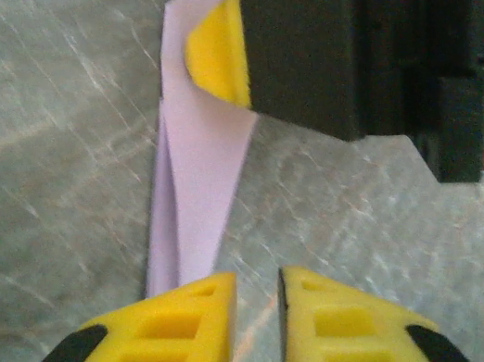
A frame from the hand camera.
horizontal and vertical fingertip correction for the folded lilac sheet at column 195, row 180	left by 24 millimeters; up by 4 millimeters
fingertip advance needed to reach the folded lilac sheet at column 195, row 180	48 millimeters
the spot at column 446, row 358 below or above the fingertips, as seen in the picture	below
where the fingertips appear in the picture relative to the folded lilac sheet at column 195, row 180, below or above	below
